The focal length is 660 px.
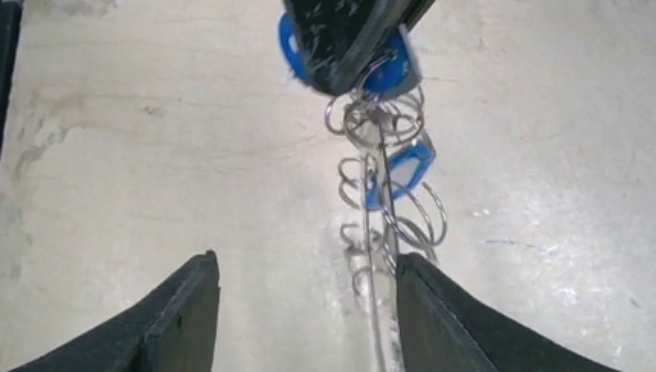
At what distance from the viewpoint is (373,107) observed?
180 millimetres

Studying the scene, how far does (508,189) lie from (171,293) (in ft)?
0.85

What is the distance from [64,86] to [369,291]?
23.3cm

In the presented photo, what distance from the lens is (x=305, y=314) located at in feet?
1.05

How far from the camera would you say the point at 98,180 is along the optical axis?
0.37 m

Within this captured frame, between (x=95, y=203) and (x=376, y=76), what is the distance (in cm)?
24.3

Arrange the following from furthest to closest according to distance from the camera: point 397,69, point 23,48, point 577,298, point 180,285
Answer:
1. point 23,48
2. point 577,298
3. point 397,69
4. point 180,285

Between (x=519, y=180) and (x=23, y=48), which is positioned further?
(x=23, y=48)

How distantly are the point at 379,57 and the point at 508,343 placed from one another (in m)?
0.09

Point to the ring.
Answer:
[395,116]

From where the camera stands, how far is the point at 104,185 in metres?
0.37

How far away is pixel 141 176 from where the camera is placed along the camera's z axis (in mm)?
369

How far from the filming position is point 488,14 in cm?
40.6

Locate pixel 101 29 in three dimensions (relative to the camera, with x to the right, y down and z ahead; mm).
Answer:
(-151, -104, 430)

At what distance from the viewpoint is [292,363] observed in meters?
0.31

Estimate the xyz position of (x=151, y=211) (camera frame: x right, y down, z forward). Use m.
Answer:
(-0.095, 0.013, 0.357)

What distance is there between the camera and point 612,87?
37.0cm

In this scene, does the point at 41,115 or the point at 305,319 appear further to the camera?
the point at 41,115
